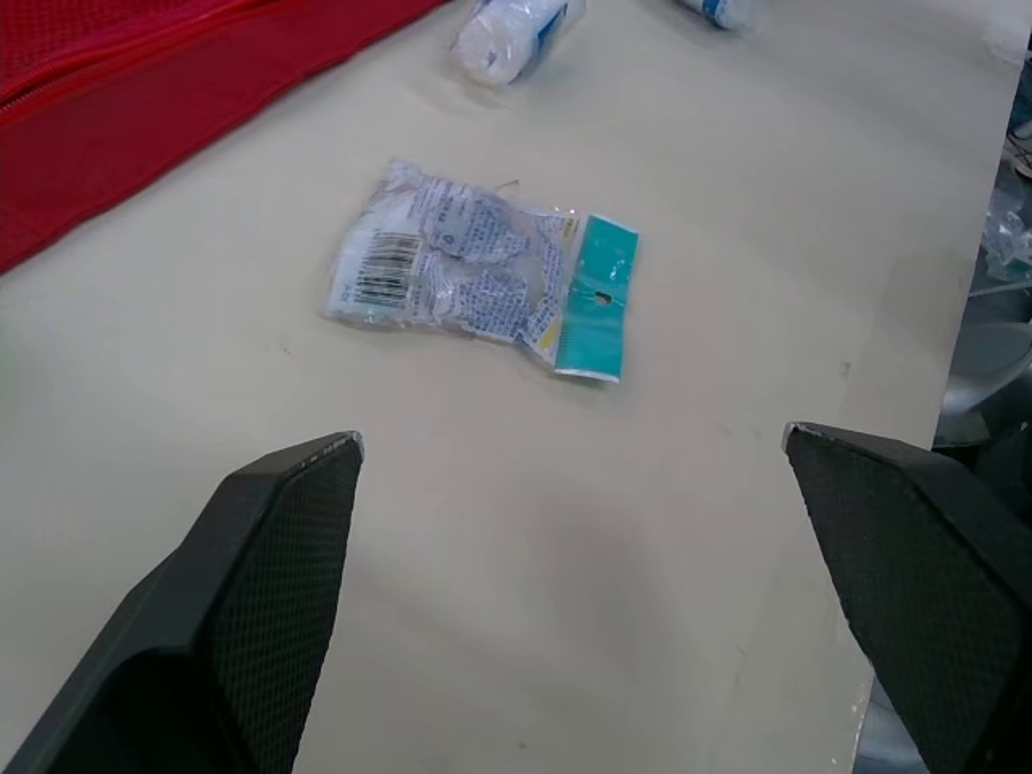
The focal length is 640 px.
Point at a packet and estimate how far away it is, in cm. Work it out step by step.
Position in the image: (442, 253)
Edges: (345, 234), (624, 301)
Span in the image = √((624 - 345)² + (301 - 234)²) = 287 px
Physical span ≈ 8.6 cm
Distance = focal length · physical span / span in the image = 640 · 8.6 / 287 = 19.2 cm
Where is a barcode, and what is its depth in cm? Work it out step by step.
Position in the image: (384, 274)
Edges: (362, 263), (410, 275)
Span in the image = √((410 - 362)² + (275 - 263)²) = 49 px
Physical span ≈ 1.4 cm
Distance = focal length · physical span / span in the image = 640 · 1.4 / 49 = 18.3 cm
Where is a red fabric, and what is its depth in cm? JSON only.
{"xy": [158, 79], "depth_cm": 20.2}
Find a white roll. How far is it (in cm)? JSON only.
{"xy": [503, 39], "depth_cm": 24.0}
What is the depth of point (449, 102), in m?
0.24
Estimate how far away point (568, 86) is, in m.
0.27
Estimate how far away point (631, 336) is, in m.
0.19
